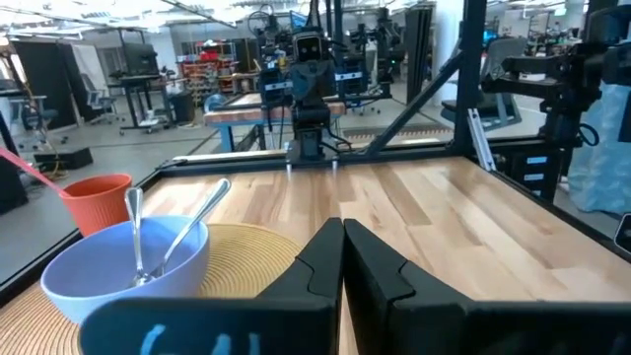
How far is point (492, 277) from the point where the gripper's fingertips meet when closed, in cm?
32.2

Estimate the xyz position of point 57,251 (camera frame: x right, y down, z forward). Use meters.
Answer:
(-0.372, 0.102, 0.451)

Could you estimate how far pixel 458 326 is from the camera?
0.127ft

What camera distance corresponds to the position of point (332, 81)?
1.781 feet

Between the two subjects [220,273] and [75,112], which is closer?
[220,273]

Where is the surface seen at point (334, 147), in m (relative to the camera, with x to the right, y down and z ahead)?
(0.041, -0.081, 0.779)

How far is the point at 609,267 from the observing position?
1.150 ft

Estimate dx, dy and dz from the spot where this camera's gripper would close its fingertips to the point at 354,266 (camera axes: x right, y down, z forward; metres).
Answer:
(-0.001, 0.004, -0.026)

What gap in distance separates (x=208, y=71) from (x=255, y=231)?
4782 millimetres

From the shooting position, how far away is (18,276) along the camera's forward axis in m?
0.396

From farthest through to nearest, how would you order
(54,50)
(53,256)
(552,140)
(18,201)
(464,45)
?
(54,50)
(18,201)
(552,140)
(464,45)
(53,256)

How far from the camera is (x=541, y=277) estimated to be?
1.138ft

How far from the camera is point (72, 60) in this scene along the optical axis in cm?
444.1

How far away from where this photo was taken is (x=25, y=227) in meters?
2.588

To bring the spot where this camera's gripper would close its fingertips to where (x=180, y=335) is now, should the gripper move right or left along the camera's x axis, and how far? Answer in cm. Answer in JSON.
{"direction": "left", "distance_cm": 2.5}

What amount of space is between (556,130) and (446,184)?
1.162ft

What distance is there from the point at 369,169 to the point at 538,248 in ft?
1.253

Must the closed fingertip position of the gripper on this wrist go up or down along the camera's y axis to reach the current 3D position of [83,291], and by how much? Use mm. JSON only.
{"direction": "down", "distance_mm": 91}

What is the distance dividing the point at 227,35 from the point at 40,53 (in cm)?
241.7

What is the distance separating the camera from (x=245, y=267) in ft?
1.324

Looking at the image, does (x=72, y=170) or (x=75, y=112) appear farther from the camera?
(x=75, y=112)

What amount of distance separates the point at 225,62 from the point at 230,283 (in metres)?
4.879

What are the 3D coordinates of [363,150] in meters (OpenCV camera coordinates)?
(0.109, -0.073, 0.771)

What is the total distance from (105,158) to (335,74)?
13.433 feet

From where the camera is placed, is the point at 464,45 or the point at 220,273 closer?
the point at 220,273

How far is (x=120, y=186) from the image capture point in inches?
16.03

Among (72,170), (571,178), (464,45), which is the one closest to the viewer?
(464,45)
